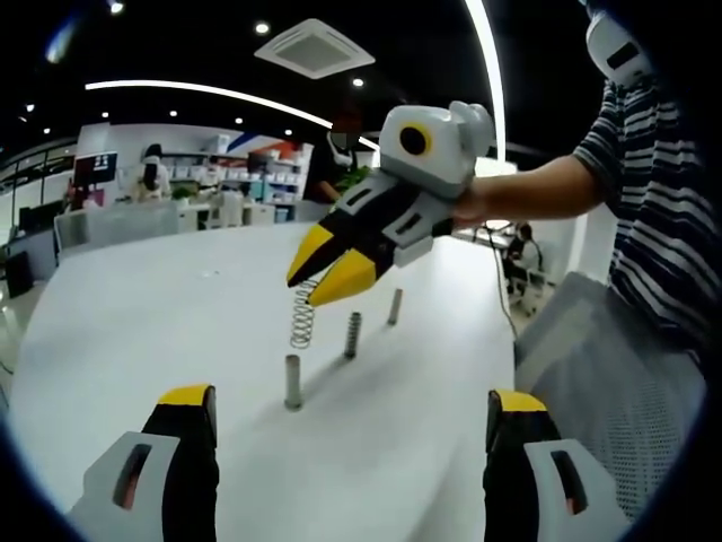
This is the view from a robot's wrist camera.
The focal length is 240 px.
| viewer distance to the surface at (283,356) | 263 mm. |
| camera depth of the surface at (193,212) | 2127 mm. |
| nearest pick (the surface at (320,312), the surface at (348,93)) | The surface at (320,312). |
